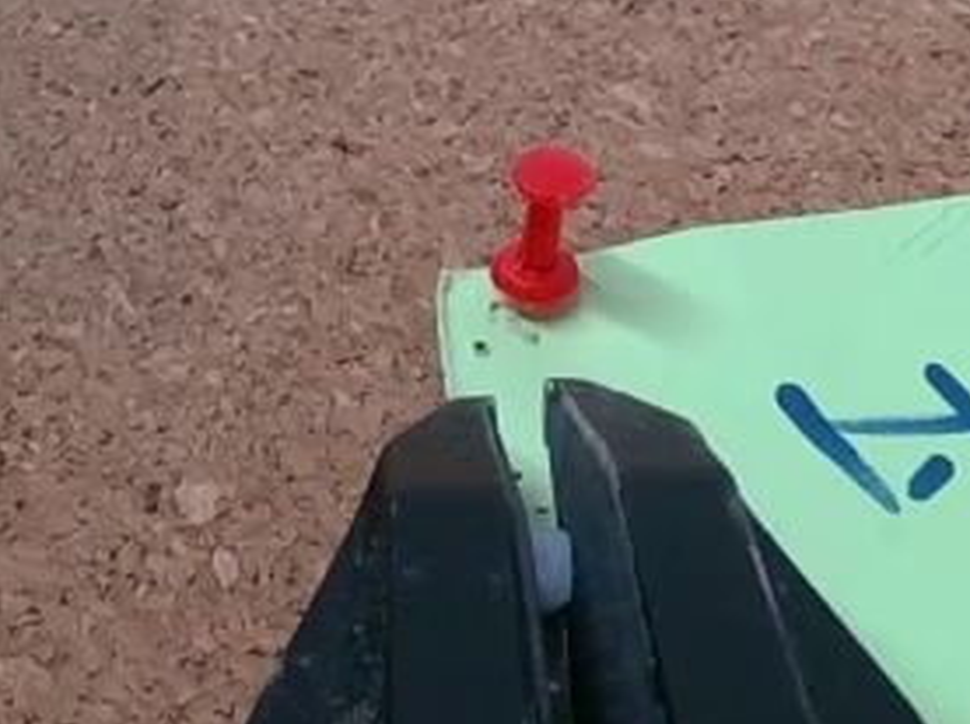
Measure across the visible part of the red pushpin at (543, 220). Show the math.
Physical span ≈ 1.5 cm
Opposite edges: (528, 312), (557, 143)
Apparent span = √((557 - 528)² + (312 - 143)²) = 171 px
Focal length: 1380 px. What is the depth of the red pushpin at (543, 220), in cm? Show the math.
Depth = focal length × physical span / apparent span = 1380 × 1.5 / 171 = 12.1 cm
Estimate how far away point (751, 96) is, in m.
0.137
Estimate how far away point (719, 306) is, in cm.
11.8
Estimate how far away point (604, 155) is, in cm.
13.4
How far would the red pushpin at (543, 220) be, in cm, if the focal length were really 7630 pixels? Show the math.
Depth = focal length × physical span / apparent span = 7630 × 1.5 / 171 = 66.9 cm
